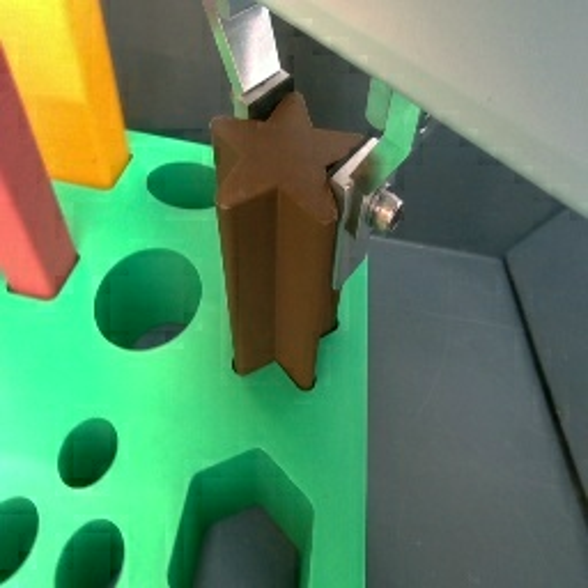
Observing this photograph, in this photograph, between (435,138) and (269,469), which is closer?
(269,469)

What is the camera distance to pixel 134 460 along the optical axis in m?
0.14

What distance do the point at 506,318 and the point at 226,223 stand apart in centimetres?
23.7

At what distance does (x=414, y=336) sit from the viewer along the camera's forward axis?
0.817 ft

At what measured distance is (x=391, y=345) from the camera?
0.798 feet

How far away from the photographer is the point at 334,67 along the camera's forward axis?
253 millimetres

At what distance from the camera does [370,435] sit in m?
0.21

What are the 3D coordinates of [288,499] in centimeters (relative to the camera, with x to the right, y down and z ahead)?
(0.0, 6.5, 15.1)

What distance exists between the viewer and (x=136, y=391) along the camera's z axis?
15.5cm

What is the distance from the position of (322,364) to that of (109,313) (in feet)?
0.39

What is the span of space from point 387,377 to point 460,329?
68 millimetres

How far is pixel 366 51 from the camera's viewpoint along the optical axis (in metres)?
0.08

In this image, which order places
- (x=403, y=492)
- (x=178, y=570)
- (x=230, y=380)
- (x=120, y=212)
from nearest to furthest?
1. (x=178, y=570)
2. (x=230, y=380)
3. (x=403, y=492)
4. (x=120, y=212)

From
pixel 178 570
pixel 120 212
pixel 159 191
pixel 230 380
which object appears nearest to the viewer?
pixel 178 570

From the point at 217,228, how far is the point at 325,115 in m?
0.11

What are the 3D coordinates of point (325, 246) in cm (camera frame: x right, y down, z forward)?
(1.2, -1.1, 11.4)

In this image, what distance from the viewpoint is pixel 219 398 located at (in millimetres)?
157

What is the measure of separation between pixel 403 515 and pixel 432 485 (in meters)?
0.02

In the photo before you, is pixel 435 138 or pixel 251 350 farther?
pixel 435 138

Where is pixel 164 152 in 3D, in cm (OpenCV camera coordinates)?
(-8.6, -7.4, 24.9)

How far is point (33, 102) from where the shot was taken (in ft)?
0.64

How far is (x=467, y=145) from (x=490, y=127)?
225mm
